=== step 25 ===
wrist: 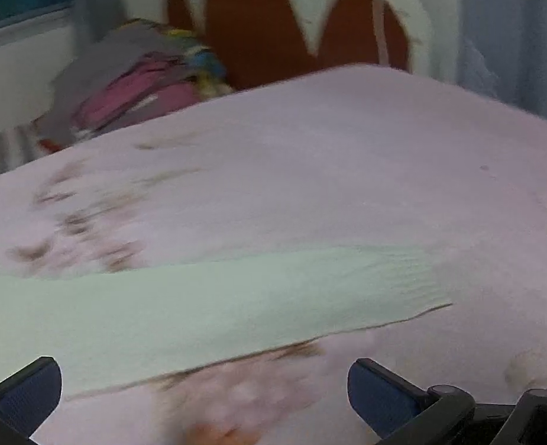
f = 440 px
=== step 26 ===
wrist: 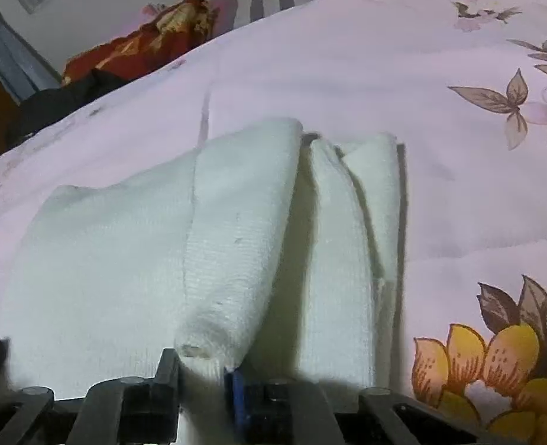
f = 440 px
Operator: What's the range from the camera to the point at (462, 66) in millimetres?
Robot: 245
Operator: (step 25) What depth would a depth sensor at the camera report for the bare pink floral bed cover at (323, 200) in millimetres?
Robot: 387
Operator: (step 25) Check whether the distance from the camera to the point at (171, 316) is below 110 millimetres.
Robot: No
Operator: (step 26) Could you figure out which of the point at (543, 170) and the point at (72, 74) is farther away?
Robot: point at (72, 74)
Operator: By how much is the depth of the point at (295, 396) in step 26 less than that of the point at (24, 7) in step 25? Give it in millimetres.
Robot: 1411
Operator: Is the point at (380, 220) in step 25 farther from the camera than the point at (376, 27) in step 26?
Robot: Yes
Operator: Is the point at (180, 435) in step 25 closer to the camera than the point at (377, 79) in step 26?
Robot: Yes
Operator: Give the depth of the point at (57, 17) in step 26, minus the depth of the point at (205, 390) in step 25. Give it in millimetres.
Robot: 1378
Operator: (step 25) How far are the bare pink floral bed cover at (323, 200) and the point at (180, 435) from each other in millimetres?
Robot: 242
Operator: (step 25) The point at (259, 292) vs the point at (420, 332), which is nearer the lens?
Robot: point at (420, 332)
